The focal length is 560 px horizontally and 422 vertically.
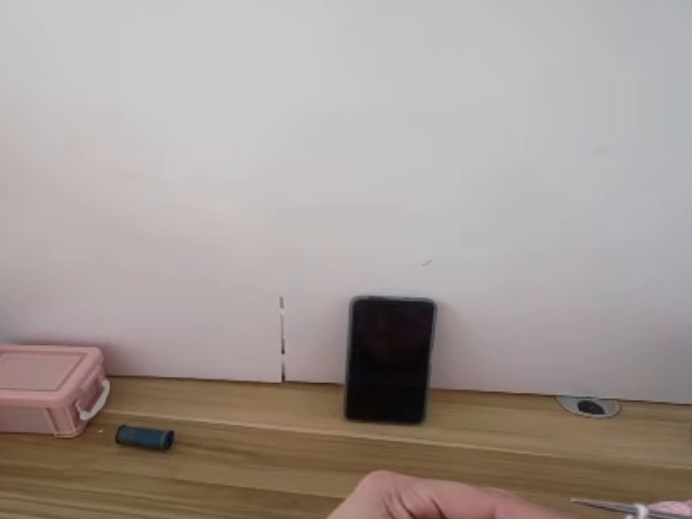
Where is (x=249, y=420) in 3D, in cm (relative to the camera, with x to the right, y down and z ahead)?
(-9.9, 21.3, 54.6)

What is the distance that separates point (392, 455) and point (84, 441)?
28.8cm

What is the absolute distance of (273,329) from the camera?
67.5 cm

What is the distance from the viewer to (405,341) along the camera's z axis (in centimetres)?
52.6

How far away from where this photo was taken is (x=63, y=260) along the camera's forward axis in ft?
2.518

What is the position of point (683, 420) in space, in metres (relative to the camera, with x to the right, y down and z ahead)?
(0.323, 0.207, 0.571)

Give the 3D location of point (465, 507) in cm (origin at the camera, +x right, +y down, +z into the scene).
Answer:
(4.3, 12.1, 20.7)

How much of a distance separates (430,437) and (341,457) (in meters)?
0.091

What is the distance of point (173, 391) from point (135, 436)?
0.316 ft

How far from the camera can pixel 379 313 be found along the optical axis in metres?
0.522

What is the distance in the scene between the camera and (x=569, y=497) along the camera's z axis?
1.505 feet

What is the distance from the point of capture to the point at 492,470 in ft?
1.596

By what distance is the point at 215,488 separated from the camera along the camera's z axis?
0.455m

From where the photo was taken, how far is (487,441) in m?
0.529

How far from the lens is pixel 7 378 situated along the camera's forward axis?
49.2 cm
